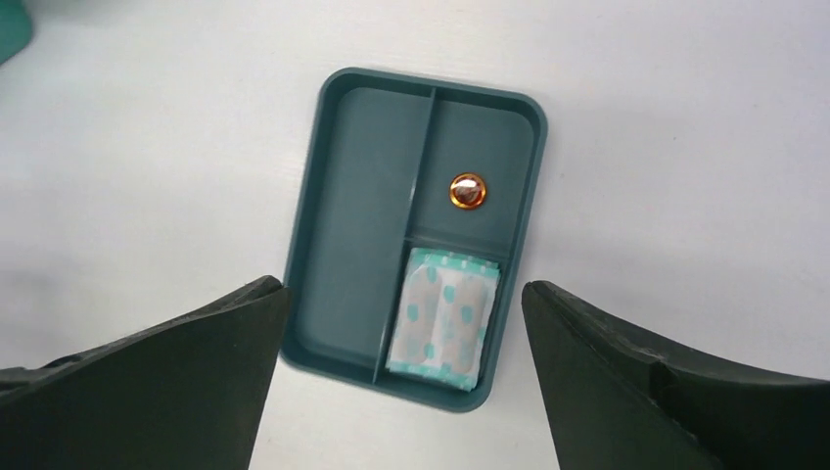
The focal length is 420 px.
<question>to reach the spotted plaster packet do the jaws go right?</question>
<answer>Yep</answer>
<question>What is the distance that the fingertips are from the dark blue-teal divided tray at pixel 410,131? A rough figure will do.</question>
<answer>~18cm</answer>
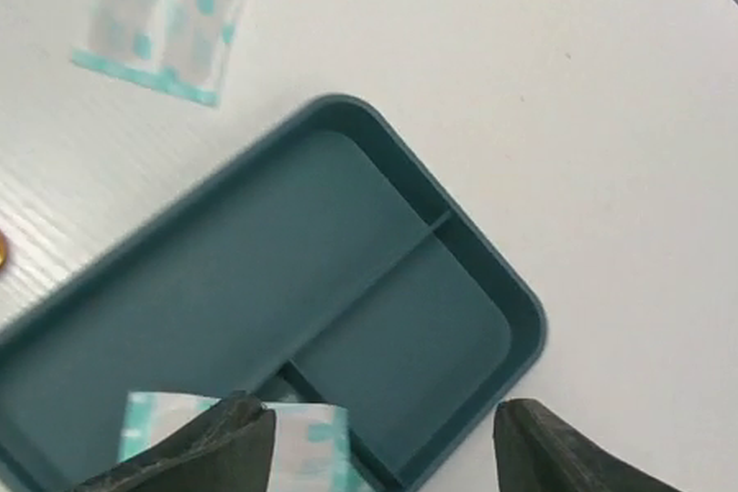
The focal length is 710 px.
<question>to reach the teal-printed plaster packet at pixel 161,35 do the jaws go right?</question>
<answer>Nope</answer>
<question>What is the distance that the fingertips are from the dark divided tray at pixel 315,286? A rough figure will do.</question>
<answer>~19cm</answer>
